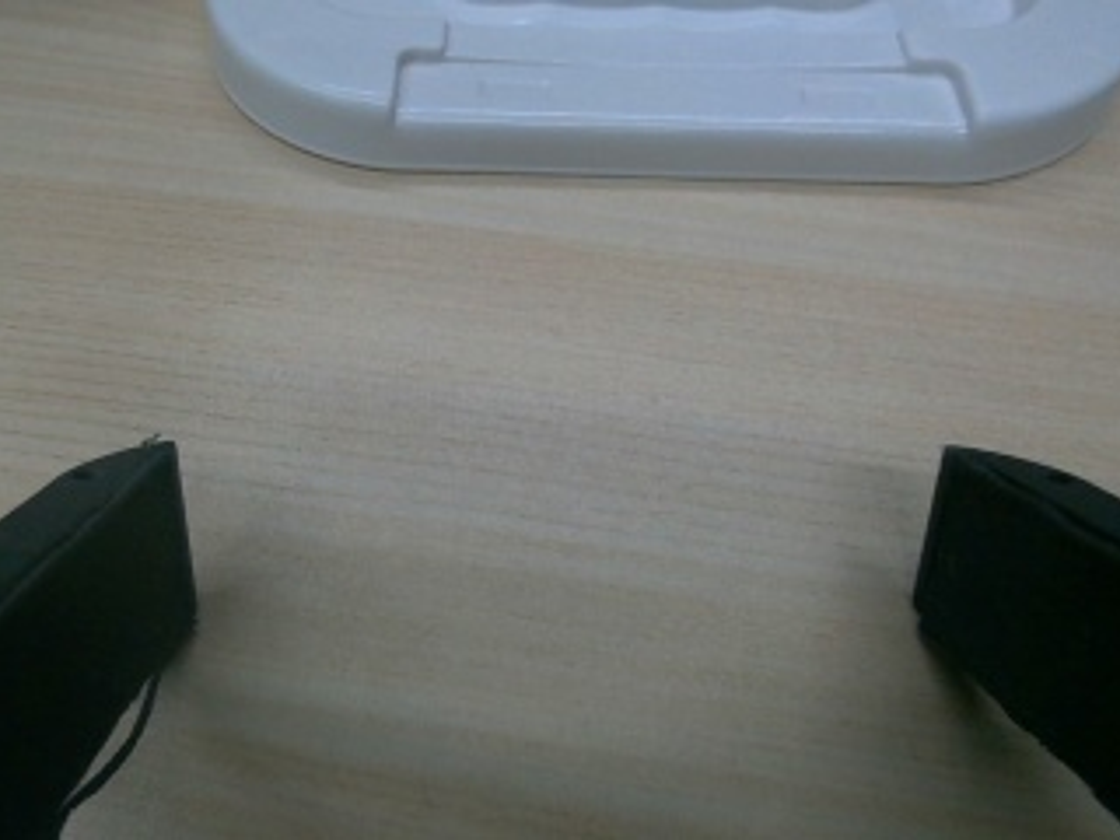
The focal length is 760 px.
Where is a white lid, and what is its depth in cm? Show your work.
Location: (698, 89)
Edges: (229, 91), (1111, 91)
Size in the image = 1111 - 229 = 882 px
Real size ≈ 14.8 cm
Depth = focal length · real size / size in the image = 760 · 14.8 / 882 = 12.8 cm
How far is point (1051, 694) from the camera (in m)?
0.067
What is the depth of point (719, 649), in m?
0.095
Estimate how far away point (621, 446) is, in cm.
10.8
